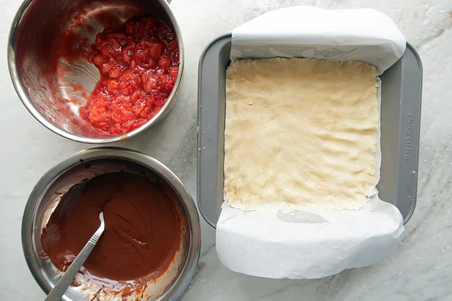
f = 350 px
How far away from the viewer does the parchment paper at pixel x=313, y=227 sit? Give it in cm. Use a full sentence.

The parchment paper at pixel x=313, y=227 is at a depth of 43.2 centimetres.

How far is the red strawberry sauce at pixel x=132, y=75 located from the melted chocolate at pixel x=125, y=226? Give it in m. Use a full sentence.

The Euclidean distance from the red strawberry sauce at pixel x=132, y=75 to the melted chocolate at pixel x=125, y=226 measures 0.196 metres.

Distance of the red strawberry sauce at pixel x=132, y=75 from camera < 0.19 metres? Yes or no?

No.

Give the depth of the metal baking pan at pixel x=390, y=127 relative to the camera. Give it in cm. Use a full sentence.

The camera sees the metal baking pan at pixel x=390, y=127 at a depth of 43.5 centimetres.

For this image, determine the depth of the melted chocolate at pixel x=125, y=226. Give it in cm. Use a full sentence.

The distance between the lens and the melted chocolate at pixel x=125, y=226 is 45.2 centimetres.

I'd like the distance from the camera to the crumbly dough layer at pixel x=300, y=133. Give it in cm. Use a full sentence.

Seen from the camera, the crumbly dough layer at pixel x=300, y=133 lies at a depth of 46.0 centimetres.

